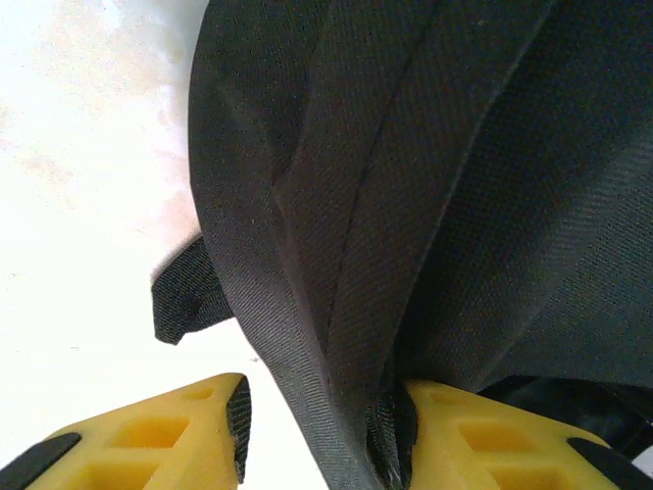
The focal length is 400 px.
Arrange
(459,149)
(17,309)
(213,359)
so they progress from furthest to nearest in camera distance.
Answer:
(213,359) > (17,309) > (459,149)

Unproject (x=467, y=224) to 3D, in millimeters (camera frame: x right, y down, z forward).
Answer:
(29, -5, 80)

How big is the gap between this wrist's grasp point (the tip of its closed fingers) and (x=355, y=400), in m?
0.016

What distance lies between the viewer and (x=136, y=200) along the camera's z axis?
162 mm

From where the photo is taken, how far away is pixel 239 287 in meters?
0.130

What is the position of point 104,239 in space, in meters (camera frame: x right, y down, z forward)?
(-0.088, -0.004, 0.164)

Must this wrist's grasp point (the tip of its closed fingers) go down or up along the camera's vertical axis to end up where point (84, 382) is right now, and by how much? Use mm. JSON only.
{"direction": "down", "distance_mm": 30}

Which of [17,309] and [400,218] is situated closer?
[400,218]

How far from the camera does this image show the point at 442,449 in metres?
0.062

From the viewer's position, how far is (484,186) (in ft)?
0.253

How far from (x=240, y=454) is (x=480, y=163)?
0.257ft

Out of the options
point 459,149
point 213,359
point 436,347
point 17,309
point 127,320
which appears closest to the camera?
point 459,149

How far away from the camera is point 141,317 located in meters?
0.187

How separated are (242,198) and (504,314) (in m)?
0.079

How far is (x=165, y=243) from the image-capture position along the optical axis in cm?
17.5

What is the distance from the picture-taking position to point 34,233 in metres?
0.152

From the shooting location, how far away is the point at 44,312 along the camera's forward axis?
16.8 centimetres

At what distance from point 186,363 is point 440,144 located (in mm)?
188

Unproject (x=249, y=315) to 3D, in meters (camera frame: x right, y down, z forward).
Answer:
(-0.023, 0.022, 0.129)

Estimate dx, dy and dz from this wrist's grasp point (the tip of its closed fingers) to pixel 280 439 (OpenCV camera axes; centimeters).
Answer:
(-2.8, 9.6, 17.8)

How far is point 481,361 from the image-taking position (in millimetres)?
90

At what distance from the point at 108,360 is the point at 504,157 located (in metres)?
0.192

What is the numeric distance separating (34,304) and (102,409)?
0.071 m

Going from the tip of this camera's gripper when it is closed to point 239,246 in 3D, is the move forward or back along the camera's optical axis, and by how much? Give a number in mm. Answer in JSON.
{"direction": "forward", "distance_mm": 33}

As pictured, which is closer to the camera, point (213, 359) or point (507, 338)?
point (507, 338)

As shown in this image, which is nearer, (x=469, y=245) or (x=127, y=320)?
(x=469, y=245)
